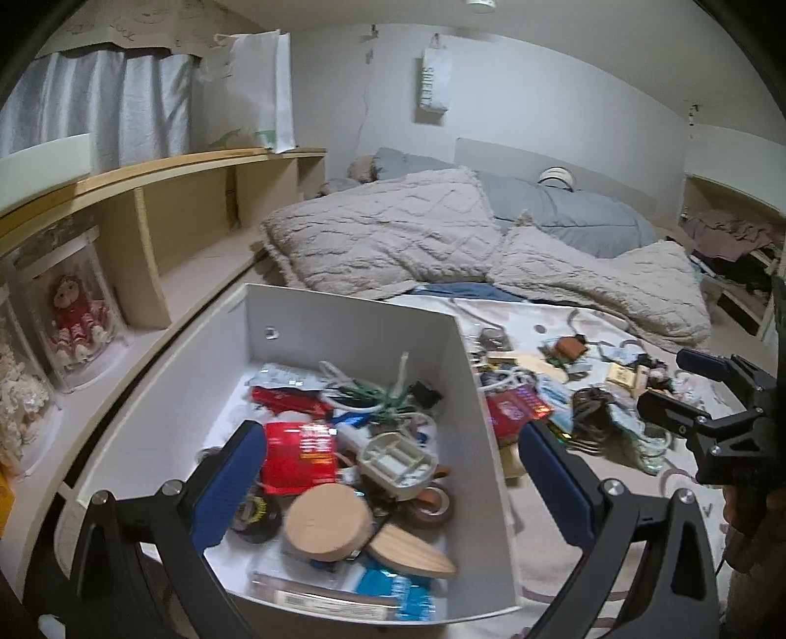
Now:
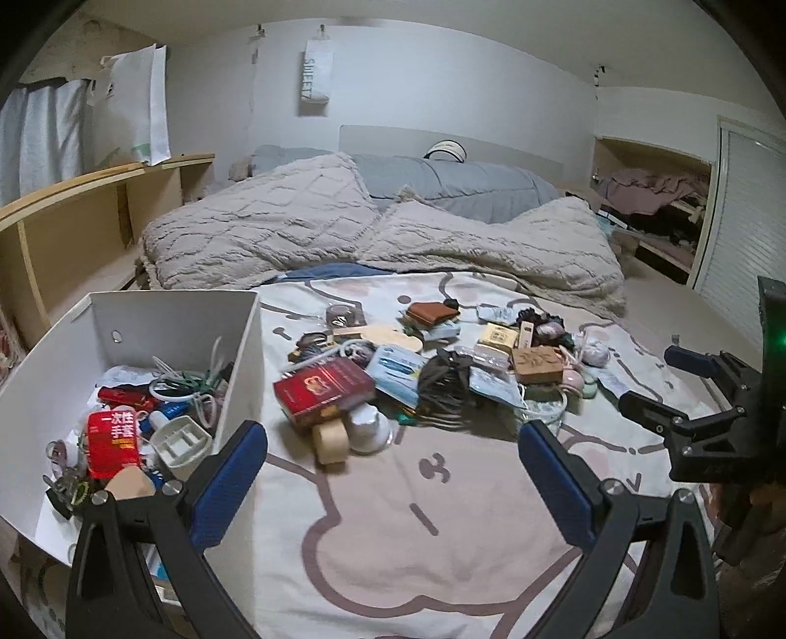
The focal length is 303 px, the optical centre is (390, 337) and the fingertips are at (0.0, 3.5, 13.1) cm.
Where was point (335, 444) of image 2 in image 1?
[519, 462]
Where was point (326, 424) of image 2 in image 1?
[513, 445]
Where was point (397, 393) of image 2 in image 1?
[559, 421]
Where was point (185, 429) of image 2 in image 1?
[394, 447]
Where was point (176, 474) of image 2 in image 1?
[400, 494]
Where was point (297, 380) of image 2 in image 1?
[492, 403]
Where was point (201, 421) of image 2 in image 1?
[406, 438]
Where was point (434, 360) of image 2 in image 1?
[584, 393]
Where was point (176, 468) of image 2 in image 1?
[402, 488]
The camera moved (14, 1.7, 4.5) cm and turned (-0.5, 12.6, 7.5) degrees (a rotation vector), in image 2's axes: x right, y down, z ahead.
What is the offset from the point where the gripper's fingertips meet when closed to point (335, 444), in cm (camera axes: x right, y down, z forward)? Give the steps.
Same point in image 1: (519, 462)
Lens distortion: too large to triangulate
Depth ≈ 25.8 cm
Right of the camera ≈ -4.9 cm
Down from the camera ≈ 9.6 cm
Offset = (right, down, depth) - fingertips = (-4.9, 9.6, 25.8) - (0.0, 3.5, 13.1) = (-4.9, 6.1, 12.7) cm
Is that point where the fingertips would close? no
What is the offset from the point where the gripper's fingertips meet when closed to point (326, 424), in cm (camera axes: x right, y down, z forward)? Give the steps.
Same point in image 1: (513, 445)
Lens distortion: too large to triangulate
Depth ≈ 26.6 cm
Right of the camera ≈ -5.8 cm
Down from the camera ≈ 8.0 cm
Offset = (right, down, depth) - fingertips = (-5.8, 8.0, 26.6) - (0.0, 3.5, 13.1) = (-5.8, 4.5, 13.5) cm
Is that point where the fingertips would close? no
